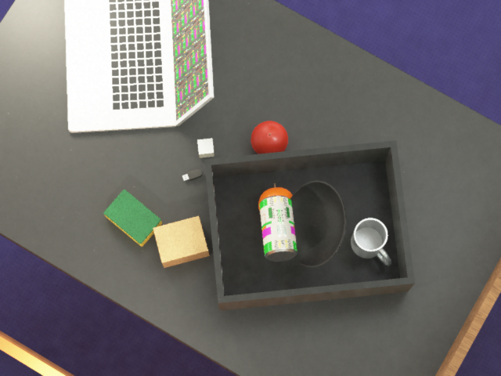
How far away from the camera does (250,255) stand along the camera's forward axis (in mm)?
2695

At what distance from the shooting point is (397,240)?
8.758ft

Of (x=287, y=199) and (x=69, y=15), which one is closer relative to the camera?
(x=287, y=199)

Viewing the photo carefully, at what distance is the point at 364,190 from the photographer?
8.939 feet

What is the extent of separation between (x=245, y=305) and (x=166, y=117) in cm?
44.9

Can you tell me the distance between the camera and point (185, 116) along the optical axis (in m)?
2.692

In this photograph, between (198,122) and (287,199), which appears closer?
(287,199)

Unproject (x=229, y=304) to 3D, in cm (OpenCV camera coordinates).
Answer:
(-4.2, 23.7, 258.9)

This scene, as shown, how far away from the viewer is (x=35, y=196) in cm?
272.8

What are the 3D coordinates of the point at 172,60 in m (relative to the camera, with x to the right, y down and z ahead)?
(-0.171, -0.279, 2.779)

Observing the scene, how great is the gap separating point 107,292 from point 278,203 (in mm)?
421

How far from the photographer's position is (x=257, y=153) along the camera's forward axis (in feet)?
8.871

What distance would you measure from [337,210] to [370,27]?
123.1 centimetres

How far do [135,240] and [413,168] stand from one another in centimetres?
61.7

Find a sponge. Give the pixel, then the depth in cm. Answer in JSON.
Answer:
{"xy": [132, 218], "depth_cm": 267.9}

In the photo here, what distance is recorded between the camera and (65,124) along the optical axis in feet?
9.064

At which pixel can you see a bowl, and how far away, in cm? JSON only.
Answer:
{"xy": [318, 222], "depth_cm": 261.3}

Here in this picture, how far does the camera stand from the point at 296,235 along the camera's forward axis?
263.7 cm
